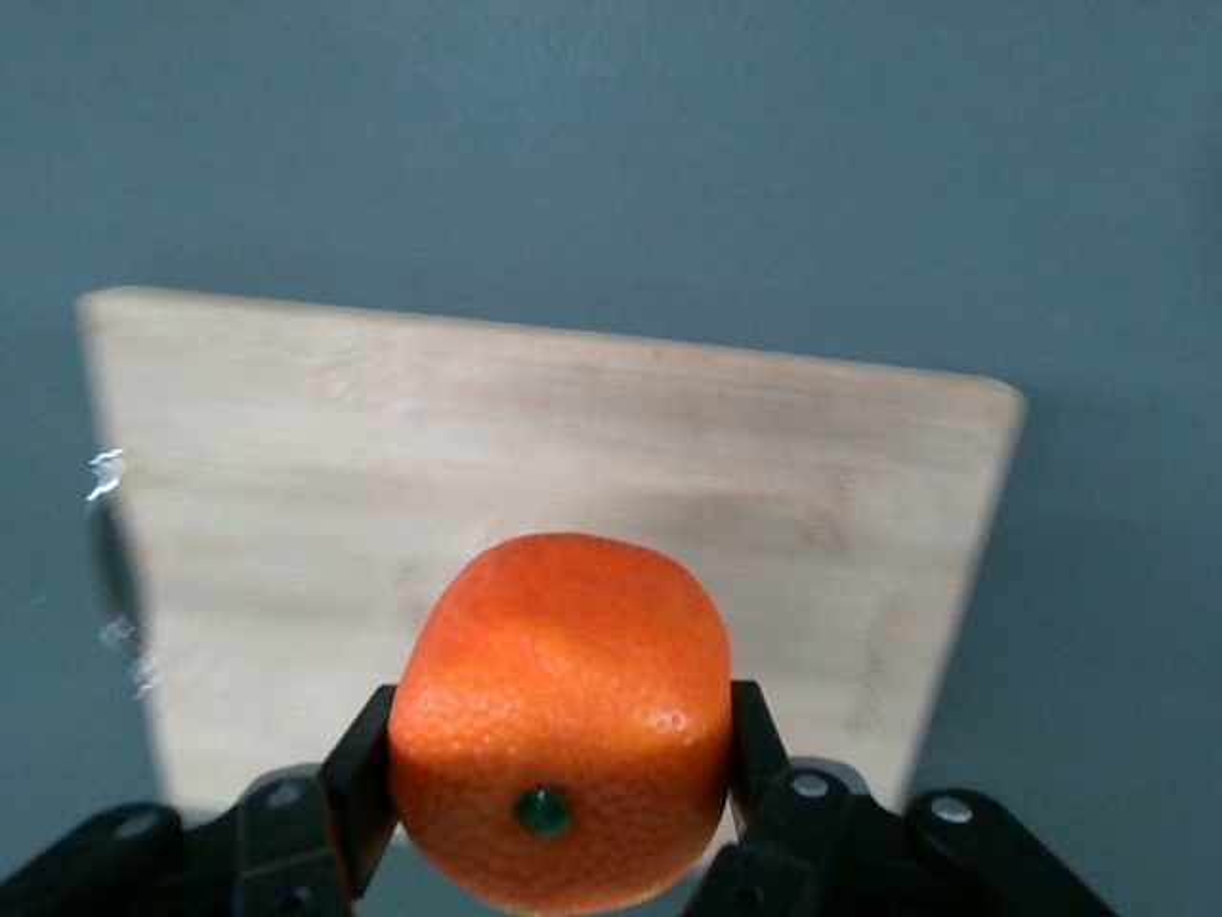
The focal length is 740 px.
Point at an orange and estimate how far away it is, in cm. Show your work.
Position in the image: (558, 730)
Edges: (390, 724), (730, 724)
Size in pixels = 730 - 390 = 340 px
True size ≈ 6.0 cm
Distance from the camera = focal length * true size / size in pixels = 740 * 6.0 / 340 = 13.1 cm
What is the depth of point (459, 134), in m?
0.247
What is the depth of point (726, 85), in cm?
23.8
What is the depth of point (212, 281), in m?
0.267
